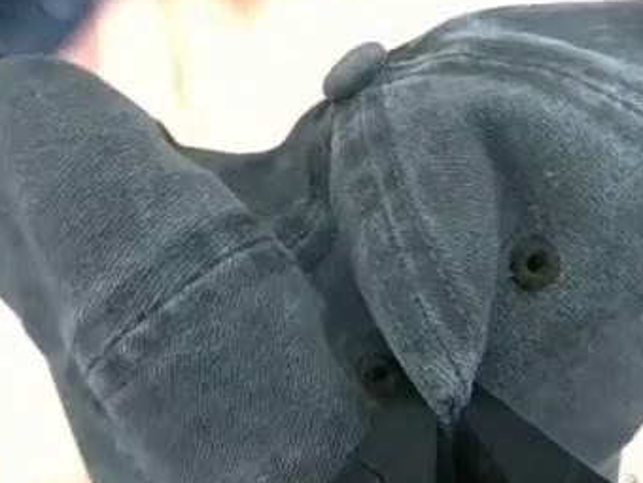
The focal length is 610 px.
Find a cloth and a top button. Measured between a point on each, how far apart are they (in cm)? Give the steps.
Cloth: pixel (500, 230), depth ≈ 10.3 cm
Top button: pixel (352, 72), depth ≈ 11.3 cm
Difference across the image ≈ 3.9 cm
Depth difference = 11.3 - 10.3 = 1.0 cm
Distance = √(difference across the image² + depth difference²) = √(3.9² + 1.0²) = 4.0 cm
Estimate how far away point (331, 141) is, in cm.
11.0
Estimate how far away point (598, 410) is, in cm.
10.9
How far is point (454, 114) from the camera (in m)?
0.103
